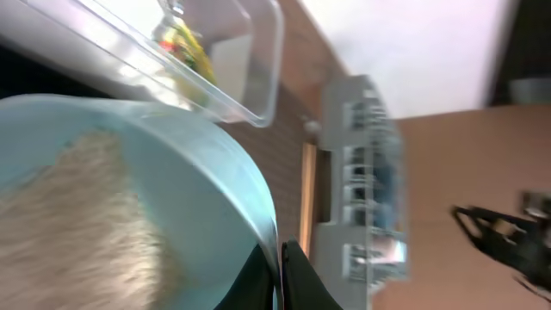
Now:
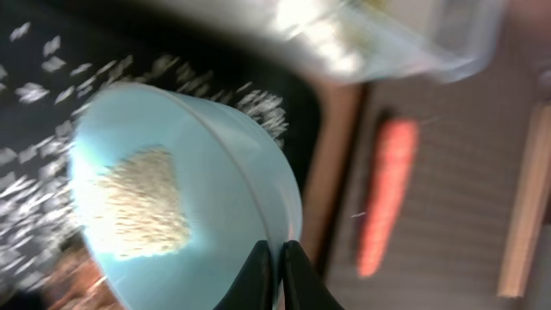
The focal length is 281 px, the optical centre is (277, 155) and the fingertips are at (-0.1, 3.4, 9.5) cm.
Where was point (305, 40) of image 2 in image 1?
[146, 87]
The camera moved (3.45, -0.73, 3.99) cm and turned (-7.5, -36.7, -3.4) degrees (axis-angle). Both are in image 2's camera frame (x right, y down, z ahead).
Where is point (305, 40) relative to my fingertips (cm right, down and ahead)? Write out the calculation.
Match in image 1: (146, 87)
Lens distortion: small
With the camera's turn undone = (146, 87) rotated by (7.5, 36.7, 3.4) degrees = (339, 50)
Parallax in x = 339 − 305 = 34 px
Pixels from centre = 339 − 277 = 62 px
Depth = (focal length × move right − pixels from centre × move ahead) / parallax = (281 × 3.45 − 62 × 3.99) / 34 = (969.45 − 247.38) / 34 = 722.07 / 34 = 21.2 cm
Right of the camera = (x − centre x) × depth / focal length = (305 − 277) × 21.2 / 281 = 2.1 cm
Down from the camera = (y − centre y) × depth / focal length = (40 − 155) × 21.2 / 281 = -8.7 cm
From the fingertips = (right, down, depth) − fingertips = (2.1, -8.7, 21.2) − (-0.1, 3.4, 9.5) = (2.2, -12.1, 11.7) cm
Would closing now pinch that exact spot? no
